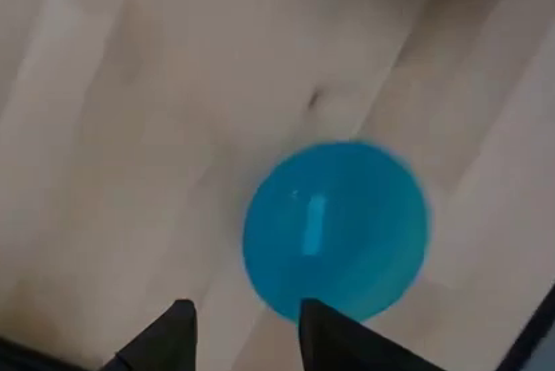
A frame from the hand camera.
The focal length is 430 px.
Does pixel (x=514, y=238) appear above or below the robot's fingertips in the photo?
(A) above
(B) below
(A) above
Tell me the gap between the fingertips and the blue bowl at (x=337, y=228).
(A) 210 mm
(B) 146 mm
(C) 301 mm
(A) 210 mm
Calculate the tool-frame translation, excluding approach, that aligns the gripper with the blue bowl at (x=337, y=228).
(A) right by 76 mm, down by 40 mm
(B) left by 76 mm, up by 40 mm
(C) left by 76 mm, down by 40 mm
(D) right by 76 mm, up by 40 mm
(A) right by 76 mm, down by 40 mm
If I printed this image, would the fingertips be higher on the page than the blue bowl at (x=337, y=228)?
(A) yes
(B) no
(B) no
